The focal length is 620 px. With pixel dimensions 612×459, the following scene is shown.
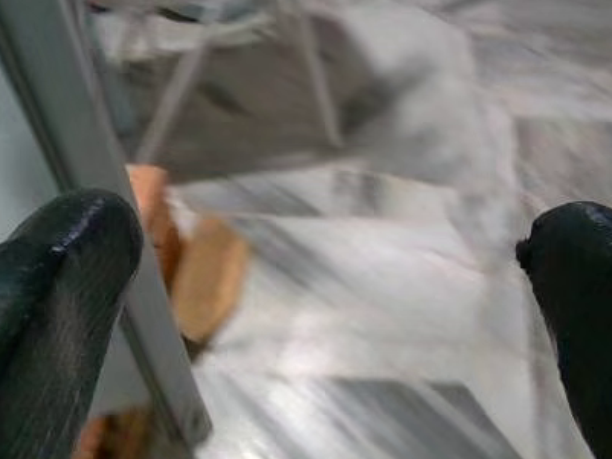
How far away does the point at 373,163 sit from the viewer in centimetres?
124.8

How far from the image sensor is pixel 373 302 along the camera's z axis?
1.036 m

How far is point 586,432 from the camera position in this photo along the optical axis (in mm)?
90

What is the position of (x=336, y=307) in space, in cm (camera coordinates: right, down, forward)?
(4.9, 12.7, 103.2)

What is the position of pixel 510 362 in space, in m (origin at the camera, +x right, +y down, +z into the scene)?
(0.313, 0.202, 0.974)

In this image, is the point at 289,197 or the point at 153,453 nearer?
the point at 153,453

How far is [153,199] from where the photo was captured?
3.052 ft

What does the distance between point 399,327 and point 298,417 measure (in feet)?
0.718

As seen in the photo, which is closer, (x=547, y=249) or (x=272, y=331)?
(x=547, y=249)

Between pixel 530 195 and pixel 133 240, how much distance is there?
118.7 centimetres

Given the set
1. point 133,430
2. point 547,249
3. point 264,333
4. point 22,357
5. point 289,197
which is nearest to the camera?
point 22,357

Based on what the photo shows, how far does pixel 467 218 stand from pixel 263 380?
489mm

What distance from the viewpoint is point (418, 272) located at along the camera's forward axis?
107.7cm

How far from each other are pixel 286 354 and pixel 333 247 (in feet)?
0.741

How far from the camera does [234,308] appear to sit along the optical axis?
1.029m

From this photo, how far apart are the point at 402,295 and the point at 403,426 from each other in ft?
0.727

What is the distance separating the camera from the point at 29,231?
7.8 cm

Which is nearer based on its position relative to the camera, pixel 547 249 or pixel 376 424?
pixel 547 249

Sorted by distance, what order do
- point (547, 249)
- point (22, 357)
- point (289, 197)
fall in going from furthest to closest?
point (289, 197)
point (547, 249)
point (22, 357)

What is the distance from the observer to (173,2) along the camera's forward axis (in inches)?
37.43

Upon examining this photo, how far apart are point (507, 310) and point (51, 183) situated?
825 mm

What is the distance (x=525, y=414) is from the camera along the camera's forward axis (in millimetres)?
924

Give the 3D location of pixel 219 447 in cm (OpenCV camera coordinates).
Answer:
(-12.4, 30.8, 88.8)
